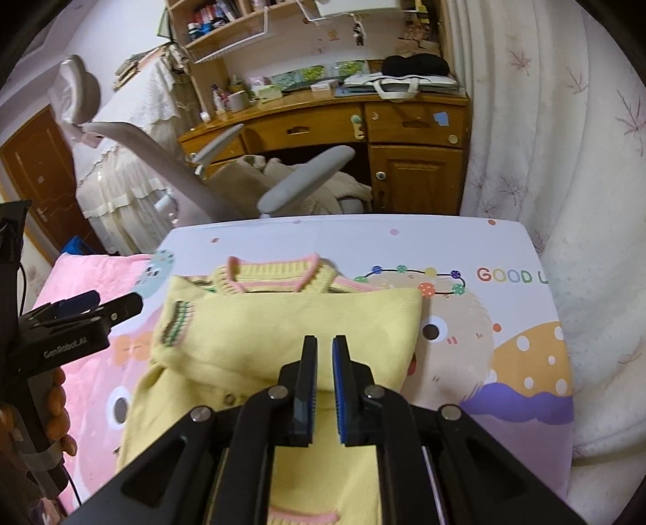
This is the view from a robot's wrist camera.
(1) Let me check the distance from point (425, 413) to point (219, 286). Report lengths in mm.
Solution: 304 millimetres
(2) i need the depth for point (181, 221)
Report lengths in mm.
Solution: 503 millimetres
(3) Q: distance between point (263, 225) and point (246, 278) (mm)?
Solution: 115 millimetres
(4) Let me check the distance from point (403, 465) to point (181, 221). Report lengths in mm.
Solution: 592 millimetres
(5) How much more distant than point (246, 278) is point (434, 128) (mm)?
Solution: 362 millimetres
(6) Given point (425, 413) and point (219, 286), return the one closer to the camera.
Solution: point (425, 413)
